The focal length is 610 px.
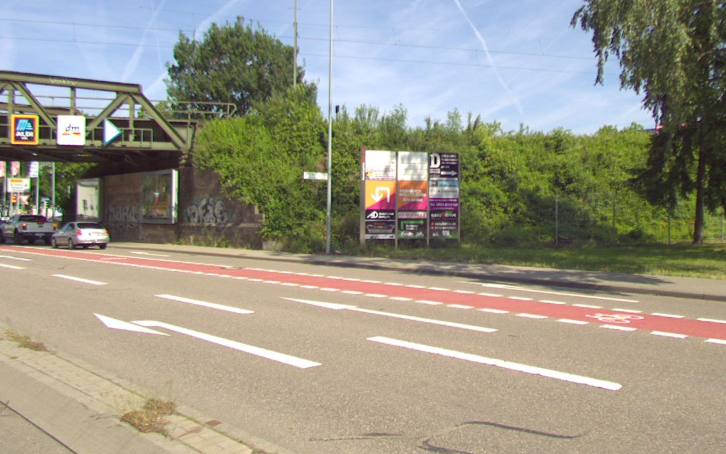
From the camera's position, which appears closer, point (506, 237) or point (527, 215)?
point (506, 237)

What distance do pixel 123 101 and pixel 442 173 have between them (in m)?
19.1

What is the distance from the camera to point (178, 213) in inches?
1316

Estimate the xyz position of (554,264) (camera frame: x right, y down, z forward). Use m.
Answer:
(5.83, 1.10, 18.10)

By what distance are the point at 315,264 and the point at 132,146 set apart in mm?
16856

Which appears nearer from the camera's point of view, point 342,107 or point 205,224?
point 205,224

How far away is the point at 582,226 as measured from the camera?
28.7 m

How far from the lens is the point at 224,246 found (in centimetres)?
2978

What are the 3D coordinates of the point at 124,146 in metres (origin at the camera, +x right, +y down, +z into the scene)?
(-12.67, -4.23, 33.40)

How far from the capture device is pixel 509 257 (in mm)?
19980

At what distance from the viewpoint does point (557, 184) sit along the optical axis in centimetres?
3155

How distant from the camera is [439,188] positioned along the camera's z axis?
24221 millimetres

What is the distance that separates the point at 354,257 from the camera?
23088 mm

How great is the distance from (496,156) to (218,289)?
21651mm

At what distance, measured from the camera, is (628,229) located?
28.7 meters

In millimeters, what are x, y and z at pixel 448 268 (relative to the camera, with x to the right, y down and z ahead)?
(2598, 1210, 18227)

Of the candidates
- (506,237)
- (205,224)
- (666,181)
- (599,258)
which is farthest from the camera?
(205,224)

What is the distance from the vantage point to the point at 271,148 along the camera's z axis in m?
31.7

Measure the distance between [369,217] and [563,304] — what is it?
44.1 feet

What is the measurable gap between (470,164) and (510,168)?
7.07 feet

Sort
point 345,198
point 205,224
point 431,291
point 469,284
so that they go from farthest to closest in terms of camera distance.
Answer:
point 205,224 → point 345,198 → point 469,284 → point 431,291

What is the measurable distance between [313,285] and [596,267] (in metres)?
8.41

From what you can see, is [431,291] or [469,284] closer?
[431,291]
